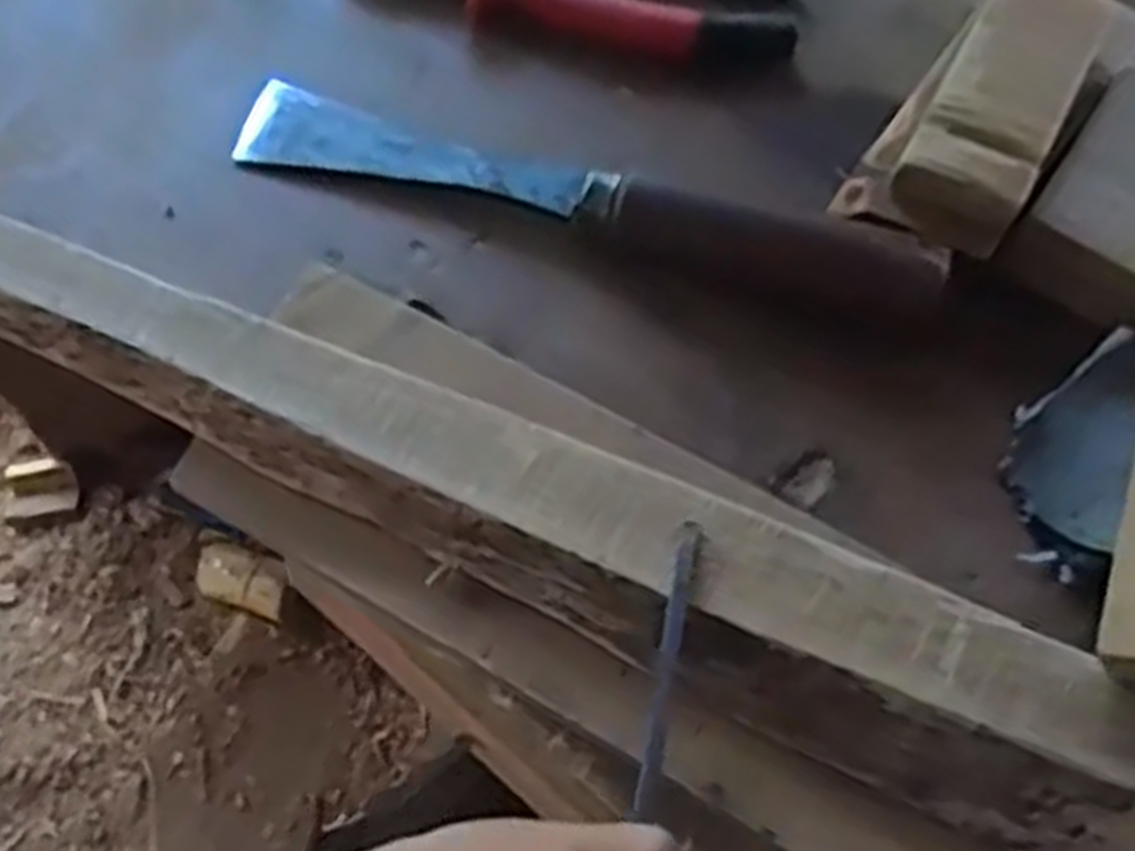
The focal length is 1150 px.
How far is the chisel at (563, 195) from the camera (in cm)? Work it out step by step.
Opposite edges: (245, 121), (944, 292)
True size ≈ 26.6 cm
Apparent size = √((944 - 245)² + (292 - 121)²) = 720 px
Distance = focal length × true size / apparent size = 1150 × 26.6 / 720 = 42.5 cm
